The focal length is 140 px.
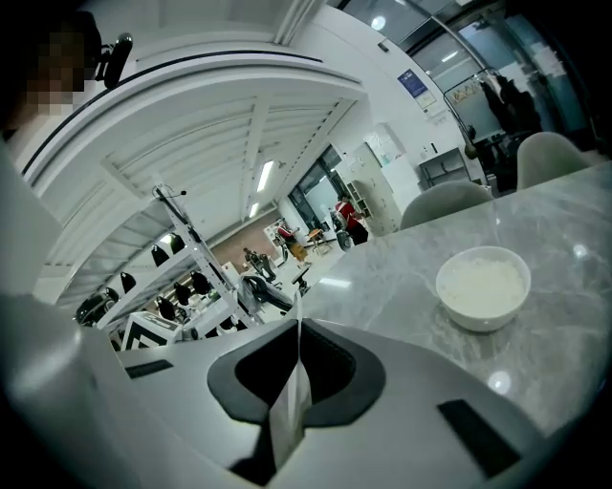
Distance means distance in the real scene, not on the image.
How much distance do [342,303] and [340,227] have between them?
8.642 ft

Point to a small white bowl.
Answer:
(482, 284)

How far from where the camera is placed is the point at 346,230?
8.831 feet

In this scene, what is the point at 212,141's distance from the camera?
159.1cm

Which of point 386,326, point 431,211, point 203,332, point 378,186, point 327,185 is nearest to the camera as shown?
point 386,326

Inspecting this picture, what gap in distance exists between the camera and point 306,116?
2228 millimetres

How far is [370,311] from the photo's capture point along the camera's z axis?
0.695 ft

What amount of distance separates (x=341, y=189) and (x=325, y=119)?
6.286 ft

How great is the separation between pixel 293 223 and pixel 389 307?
4672mm

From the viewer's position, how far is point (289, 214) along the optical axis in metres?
4.708

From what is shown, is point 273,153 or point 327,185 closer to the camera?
point 273,153

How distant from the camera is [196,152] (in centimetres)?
155.8

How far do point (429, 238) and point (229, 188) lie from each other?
12.500 ft

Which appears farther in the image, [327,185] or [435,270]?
[327,185]

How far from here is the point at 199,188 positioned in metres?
2.333

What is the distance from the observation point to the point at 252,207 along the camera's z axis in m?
4.304

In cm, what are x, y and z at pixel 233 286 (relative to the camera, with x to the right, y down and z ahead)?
(-64.7, 35.2, 127.6)

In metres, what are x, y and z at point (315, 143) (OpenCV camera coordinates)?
(0.336, -2.715, 3.227)
